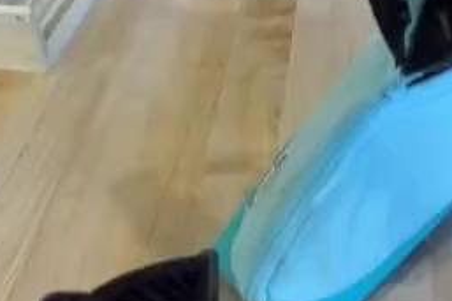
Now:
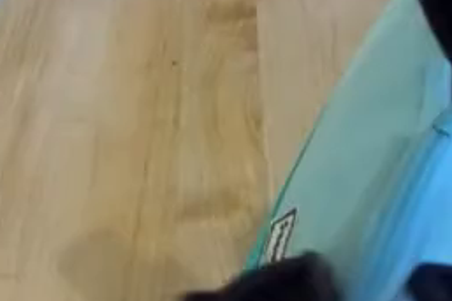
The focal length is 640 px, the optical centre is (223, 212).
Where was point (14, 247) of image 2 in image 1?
[79, 176]
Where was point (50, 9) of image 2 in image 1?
[130, 15]
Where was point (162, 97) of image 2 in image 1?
[207, 87]
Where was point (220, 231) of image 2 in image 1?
[235, 184]
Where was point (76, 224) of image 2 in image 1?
[127, 166]
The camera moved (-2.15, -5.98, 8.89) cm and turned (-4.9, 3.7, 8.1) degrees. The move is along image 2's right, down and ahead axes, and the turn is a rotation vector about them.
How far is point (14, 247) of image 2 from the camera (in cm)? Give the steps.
Match in image 1: (79, 176)
Lens distortion: small
With the camera's turn undone = (79, 176) rotated by (4.9, -3.7, -8.1) degrees = (26, 144)
Parallax in y = 144 − 247 = -103 px
Pixels from centre = 144 − 212 = -68 px
Depth = (focal length × move down − pixels from centre × move ahead) ÷ parallax = (640 × (-5.98) − (-68) × 8.89) ÷ (-103) = (-3827.2 − (-604.52)) ÷ (-103) = -3222.68 ÷ (-103) = 31.3 cm
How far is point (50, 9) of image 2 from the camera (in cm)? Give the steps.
Match in image 1: (130, 15)
Lens distortion: small
With the camera's turn undone = (130, 15) rotated by (4.9, -3.7, -8.1) degrees = (52, -31)
Parallax in y = -31 − 9 = -40 px
Pixels from centre = -31 − 212 = -243 px
Depth = (focal length × move down − pixels from centre × move ahead) ÷ parallax = (640 × (-5.98) − (-243) × 8.89) ÷ (-40) = (-3827.2 − (-2160.27)) ÷ (-40) = -1666.93 ÷ (-40) = 41.7 cm
